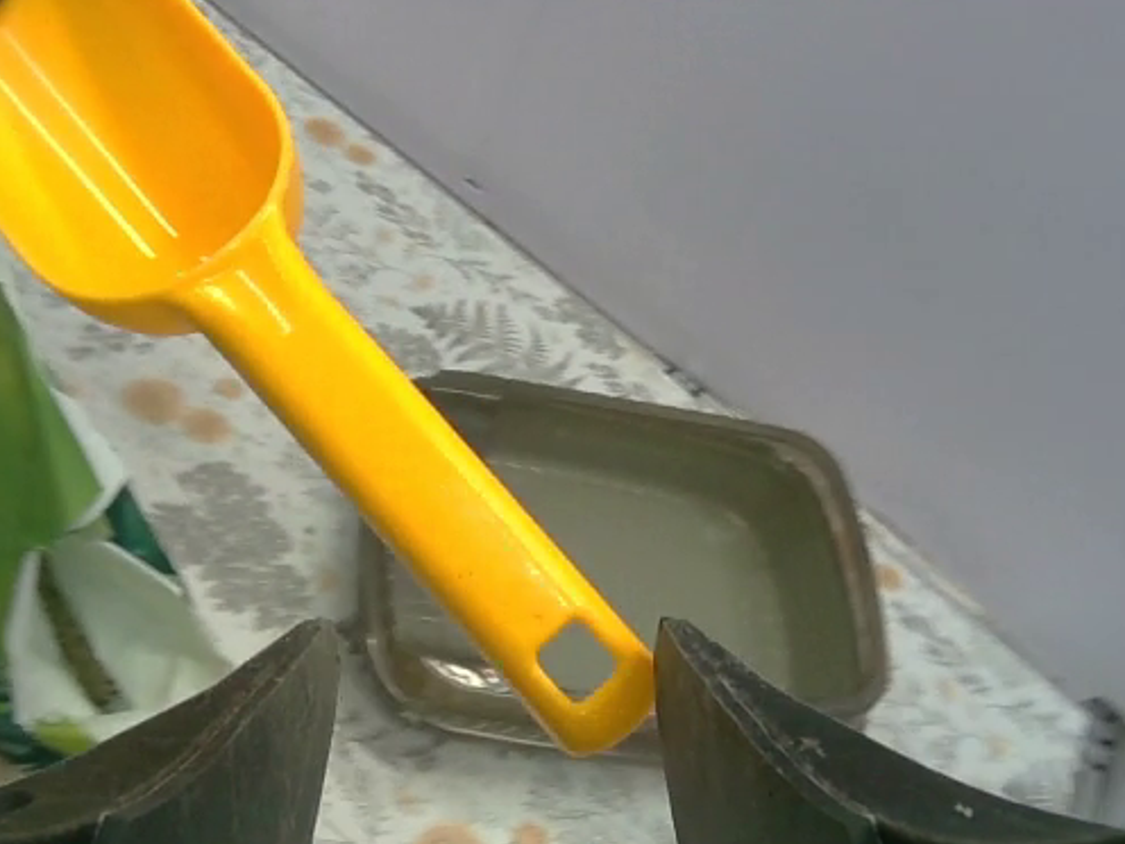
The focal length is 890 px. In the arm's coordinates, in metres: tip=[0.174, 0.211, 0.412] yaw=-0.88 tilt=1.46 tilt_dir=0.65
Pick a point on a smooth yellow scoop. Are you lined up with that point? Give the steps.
Smooth yellow scoop: at (91, 112)
Spot straight below the gripper: (491, 646)
Gap right in the image ~ -0.092 m
Gap up in the image ~ 0.115 m
Image right, in the arm's axes = (cos(yaw), sin(yaw)) = (cos(-0.88), sin(-0.88)) = (0.637, -0.771)
Image up, in the arm's axes = (-sin(yaw), cos(yaw)) = (0.771, 0.637)
Move = gap right * image right + gap up * image up = -0.092 * (0.637, -0.771) + 0.115 * (0.771, 0.637) = (0.030, 0.144) m
Target = tip + move = (0.174, 0.211) + (0.030, 0.144) = (0.204, 0.355) m
Length of the move = sqrt(0.030**2 + 0.144**2) = 0.147 m
Lined up (within 0.02 m)? 0.147 >= 0.02, so no
